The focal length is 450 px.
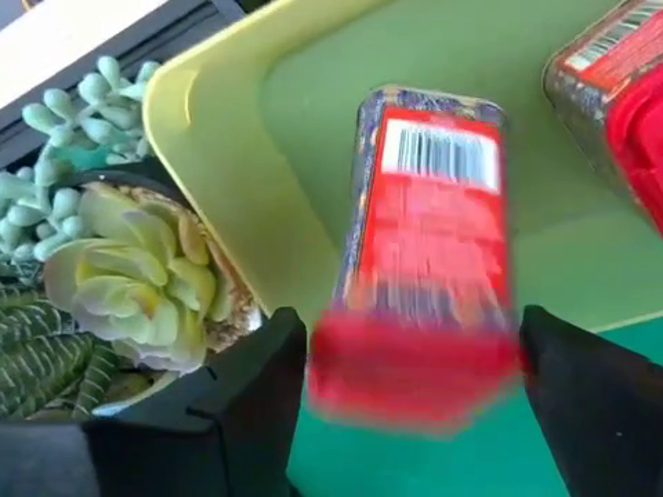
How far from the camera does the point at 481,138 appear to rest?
11.0 centimetres

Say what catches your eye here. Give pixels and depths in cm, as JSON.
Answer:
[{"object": "red-capped pink box", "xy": [423, 249], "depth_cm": 9.6}]

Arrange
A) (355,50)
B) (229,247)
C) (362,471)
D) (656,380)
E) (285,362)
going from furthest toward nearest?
1. (362,471)
2. (355,50)
3. (229,247)
4. (285,362)
5. (656,380)

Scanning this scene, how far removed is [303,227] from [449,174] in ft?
0.262

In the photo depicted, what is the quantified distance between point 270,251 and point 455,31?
106 millimetres

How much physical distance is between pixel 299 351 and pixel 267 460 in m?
0.022

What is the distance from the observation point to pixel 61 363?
0.137m

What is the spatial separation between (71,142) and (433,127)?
0.339ft

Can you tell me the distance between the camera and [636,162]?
0.094 meters

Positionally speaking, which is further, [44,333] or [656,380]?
[44,333]

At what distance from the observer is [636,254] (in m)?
0.140

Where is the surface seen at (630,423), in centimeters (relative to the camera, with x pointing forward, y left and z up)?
(6.2, -4.4, -2.6)

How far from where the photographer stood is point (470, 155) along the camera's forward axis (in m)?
0.108

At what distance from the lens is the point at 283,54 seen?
0.570 feet

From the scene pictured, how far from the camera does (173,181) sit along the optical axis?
5.28 inches

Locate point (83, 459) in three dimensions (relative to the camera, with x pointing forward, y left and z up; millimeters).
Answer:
(37, 20, -17)

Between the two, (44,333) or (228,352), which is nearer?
(228,352)

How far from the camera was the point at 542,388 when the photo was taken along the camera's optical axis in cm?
8.8
